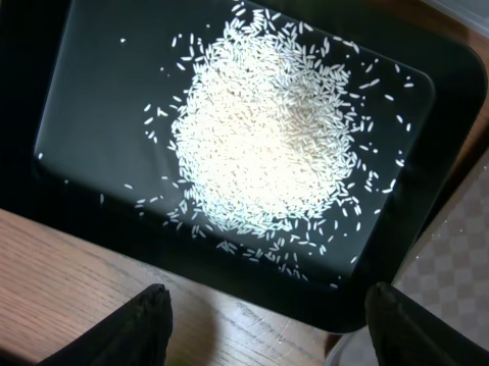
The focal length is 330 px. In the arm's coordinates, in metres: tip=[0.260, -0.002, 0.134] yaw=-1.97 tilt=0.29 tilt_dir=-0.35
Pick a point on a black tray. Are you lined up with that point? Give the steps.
Black tray: pixel (49, 188)
Spot straight below the gripper: (267, 199)
Offset right in the picture ≈ -0.158 m
Offset up in the picture ≈ 0.005 m
Picture right, in the arm's axes = (cos(yaw), sin(yaw)) = (cos(-1.97), sin(-1.97)) = (-0.389, -0.921)
Picture up, in the arm's axes = (-sin(yaw), cos(yaw)) = (0.921, -0.389)
Move = offset right × picture right + offset up × picture up = -0.158 × (-0.389, -0.921) + 0.005 × (0.921, -0.389) = (0.066, 0.144) m
Goal = tip + move = (0.260, -0.002) + (0.066, 0.144) = (0.326, 0.142) m
Length of the move = √(0.066² + 0.144²) = 0.158 m
Lined up (within 0.02 m)? 0.158 ≥ 0.02, so no
